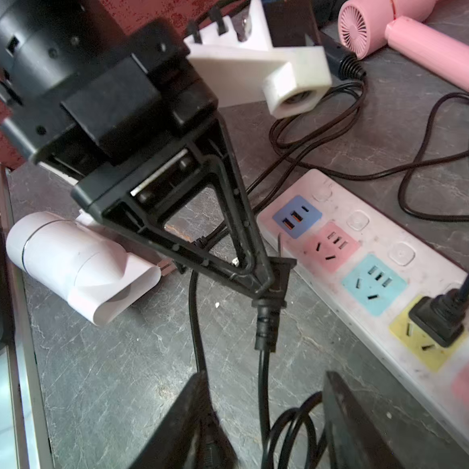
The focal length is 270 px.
Please estimate how far the pink blow dryer lies ahead of the gripper tips along its pointing axis.
a: 0.169 m b: 0.244 m c: 0.505 m d: 0.351 m
Answer:
d
Would a 0.07 m advance of the TCP along its approach vector fall short of the black plug seen at (x=437, y=315)?
a: No b: Yes
Answer:
a
How do I reposition the tool tip sideways and up or down so it's aimed at the pink blow dryer?
a: left by 0.131 m, down by 0.160 m b: left by 0.131 m, up by 0.160 m c: right by 0.131 m, down by 0.160 m d: right by 0.131 m, up by 0.160 m
Answer:
d
How far must the fingertips go to be at the power strip?
a: 0.135 m b: 0.067 m c: 0.271 m d: 0.034 m
Answer:
a
Looking at the image, is the black plug seen at (x=437, y=315) situated on the gripper's left or right?
a: left b: right
Answer:
b
